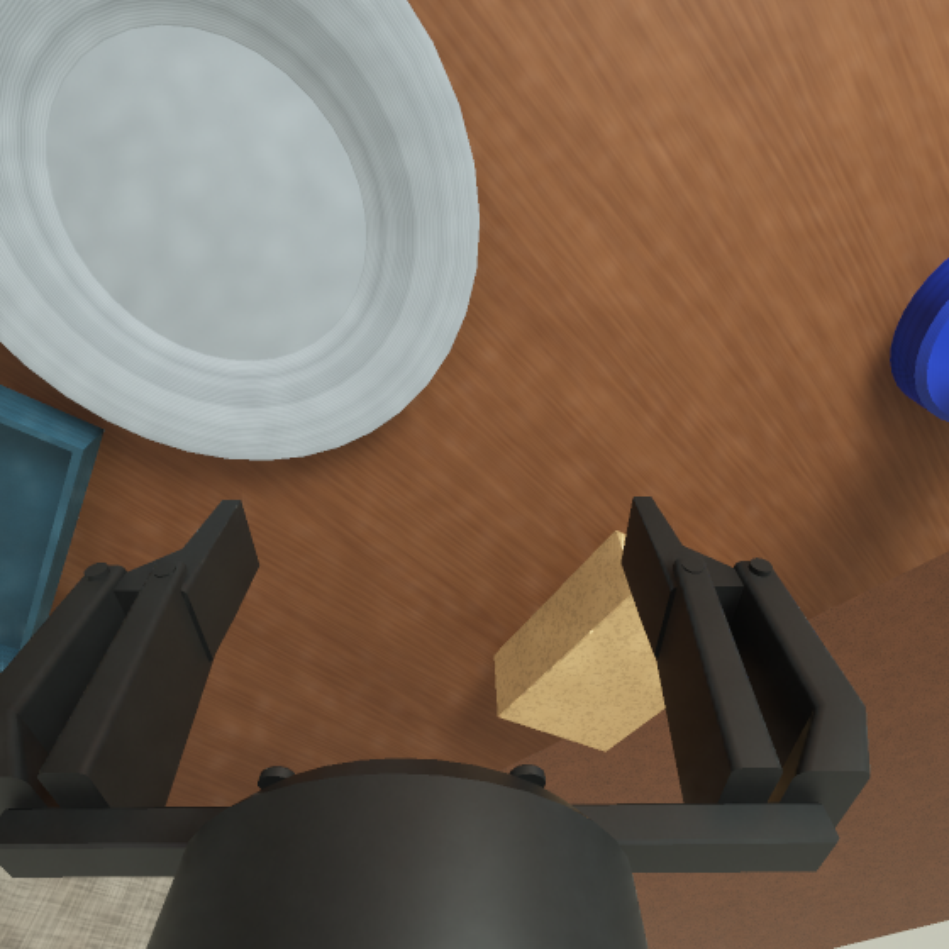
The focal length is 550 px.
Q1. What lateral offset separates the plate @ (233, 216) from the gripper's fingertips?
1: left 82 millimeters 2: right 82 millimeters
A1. 1

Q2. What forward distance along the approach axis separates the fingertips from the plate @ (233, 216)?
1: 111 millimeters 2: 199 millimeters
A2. 1

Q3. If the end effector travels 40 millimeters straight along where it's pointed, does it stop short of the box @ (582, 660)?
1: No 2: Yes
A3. 2

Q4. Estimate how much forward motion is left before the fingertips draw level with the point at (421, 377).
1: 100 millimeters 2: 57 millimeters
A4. 1

